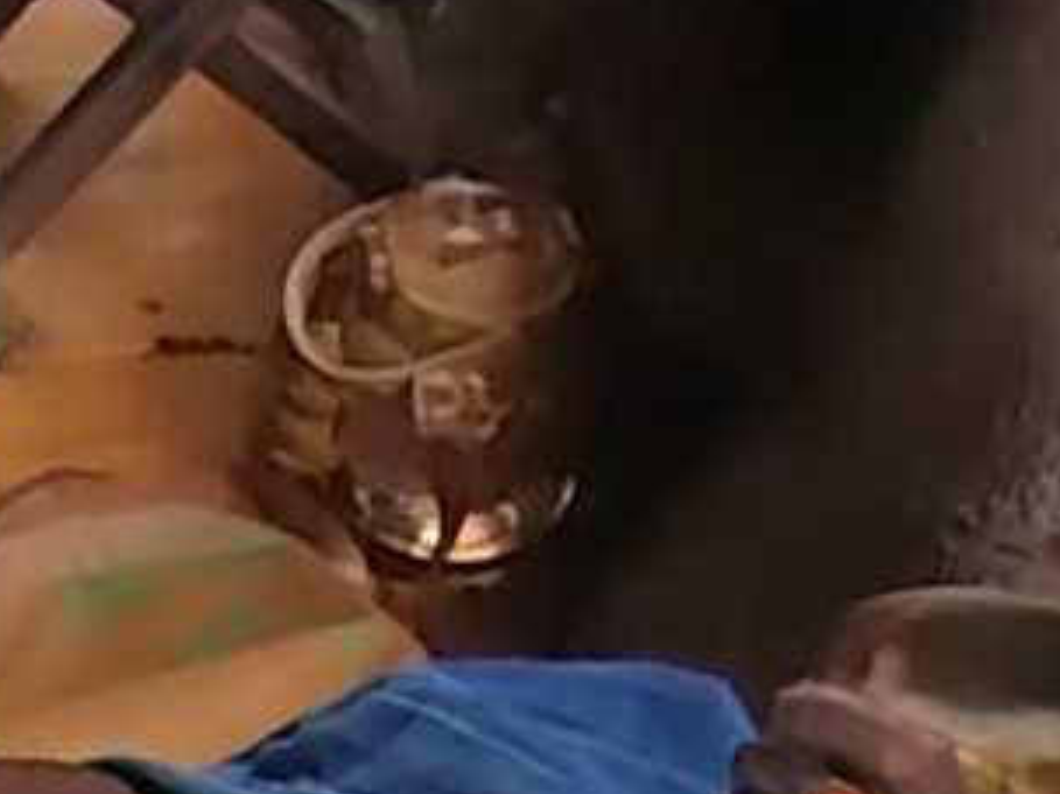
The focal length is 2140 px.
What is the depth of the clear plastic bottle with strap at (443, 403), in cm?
93.5
